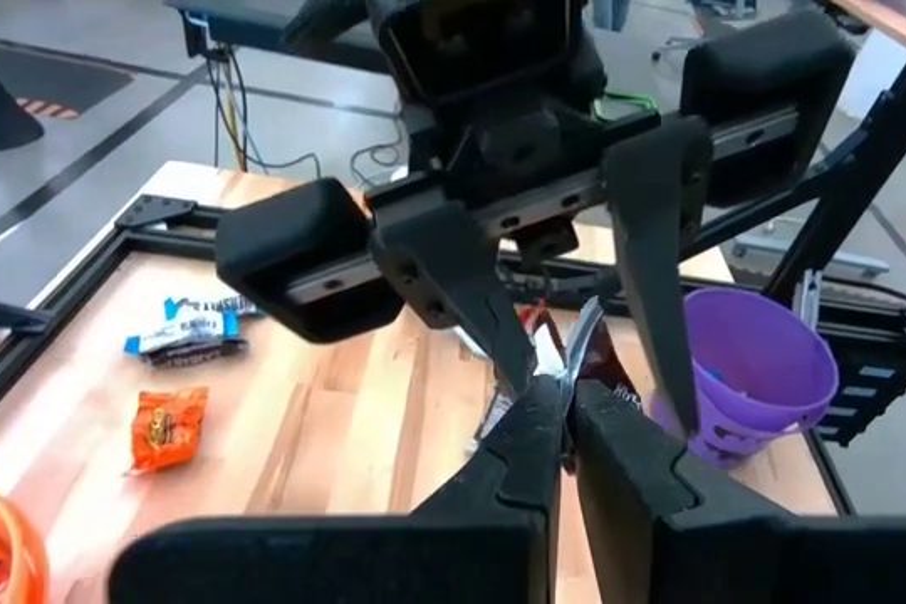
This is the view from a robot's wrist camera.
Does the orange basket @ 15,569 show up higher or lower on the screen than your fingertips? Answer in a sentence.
In the frame, the orange basket @ 15,569 appears lower than the fingertips.
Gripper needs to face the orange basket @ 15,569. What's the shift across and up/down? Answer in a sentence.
The gripper is lined up with the orange basket once it moves 0.251 metres left and 0.151 metres down.
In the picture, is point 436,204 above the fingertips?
Yes.
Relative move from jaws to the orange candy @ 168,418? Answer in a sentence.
The displacement from the fingertips to the orange candy @ 168,418 in the end-effector frame is 0.290 metres left, 0.175 metres down and 0.276 metres forward.
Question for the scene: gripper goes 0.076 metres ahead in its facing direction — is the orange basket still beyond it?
yes
